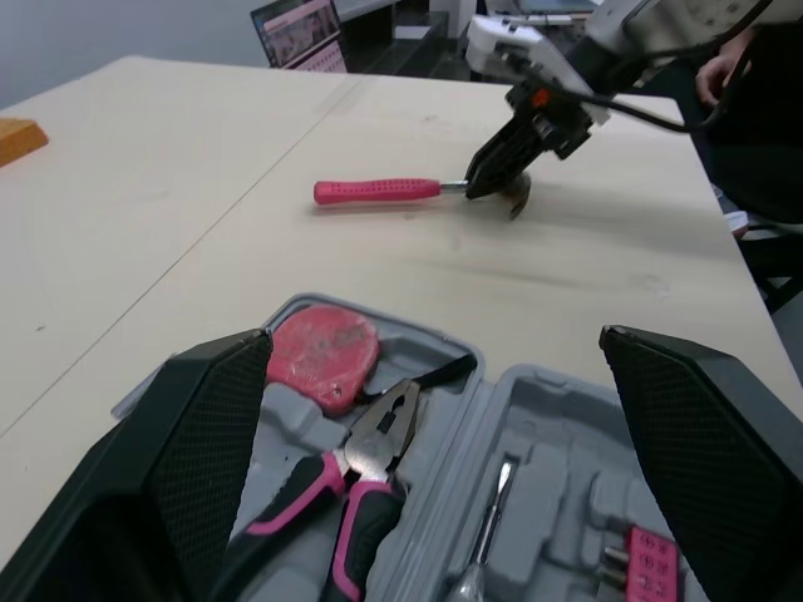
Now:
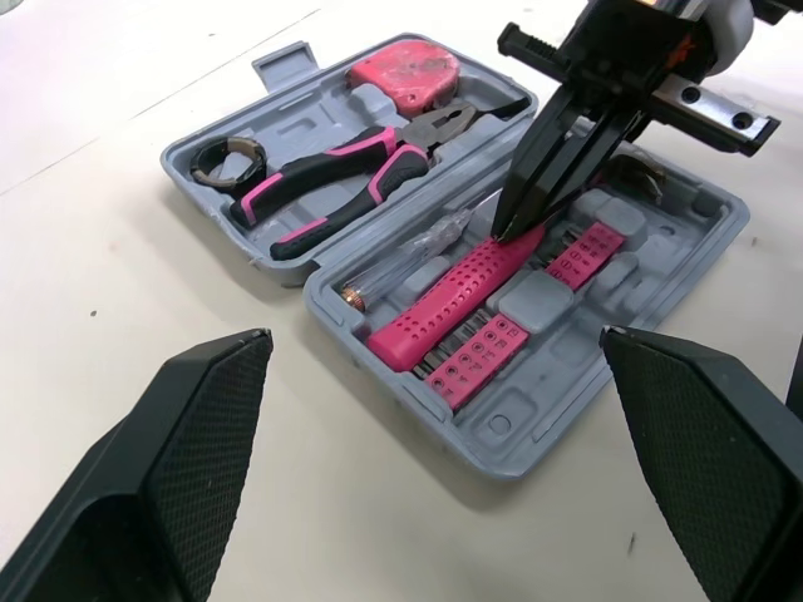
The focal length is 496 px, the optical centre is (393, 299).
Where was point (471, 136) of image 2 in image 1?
[430, 433]
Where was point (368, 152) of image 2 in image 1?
[310, 507]
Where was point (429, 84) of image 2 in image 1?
[353, 367]
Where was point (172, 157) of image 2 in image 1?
out of view
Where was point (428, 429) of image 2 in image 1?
out of view
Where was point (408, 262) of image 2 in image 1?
out of view
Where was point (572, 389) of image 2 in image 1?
out of view
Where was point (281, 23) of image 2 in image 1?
[132, 296]
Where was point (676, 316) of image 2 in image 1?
out of view
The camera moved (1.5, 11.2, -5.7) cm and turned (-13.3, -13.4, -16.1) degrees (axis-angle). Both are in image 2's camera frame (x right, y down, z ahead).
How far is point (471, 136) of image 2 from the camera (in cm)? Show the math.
Match in image 1: (430, 433)
Lens distortion: small
Corrected for the turn = (430, 433) rotated by (13.3, 13.4, 16.1) degrees = (523, 340)
Shift in y = 340 - 136 = 204 px
Pixels from centre = 340 - 299 = 41 px
Depth = (focal length × move down - pixels from centre × move ahead) / shift = (496 × 11.2 - 41 × (-5.7)) / 204 = (5555.2 - (-233.7)) / 204 = 5788.9 / 204 = 28.4 cm
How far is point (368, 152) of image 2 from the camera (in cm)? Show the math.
Match in image 1: (310, 507)
Lens distortion: small
Corrected for the turn = (310, 507) rotated by (13.3, 13.4, 16.1) degrees = (393, 367)
Shift in y = 367 - 152 = 215 px
Pixels from centre = 367 - 299 = 68 px
Depth = (focal length × move down - pixels from centre × move ahead) / shift = (496 × 11.2 - 68 × (-5.7)) / 215 = (5555.2 - (-387.6)) / 215 = 5942.8 / 215 = 27.6 cm
